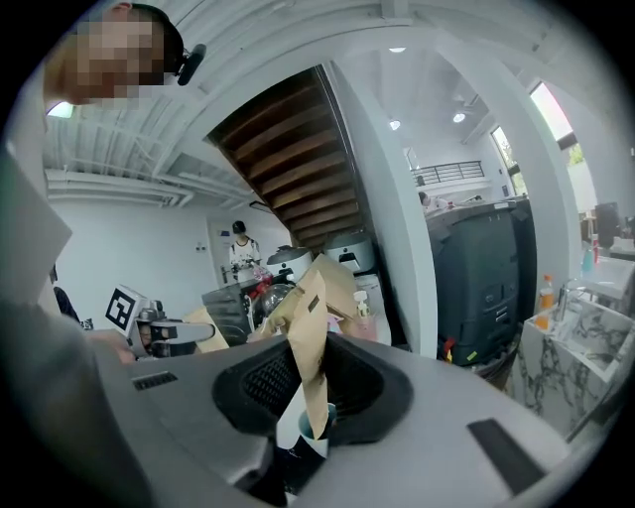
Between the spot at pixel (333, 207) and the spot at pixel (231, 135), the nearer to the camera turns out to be the spot at pixel (231, 135).
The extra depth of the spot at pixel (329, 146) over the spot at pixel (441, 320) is 2.4 ft.
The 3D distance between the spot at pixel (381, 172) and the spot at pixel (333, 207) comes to 5.0 ft.
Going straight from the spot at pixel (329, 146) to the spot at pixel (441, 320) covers 6.2 ft.
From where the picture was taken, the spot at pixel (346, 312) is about 1.7 ft away.
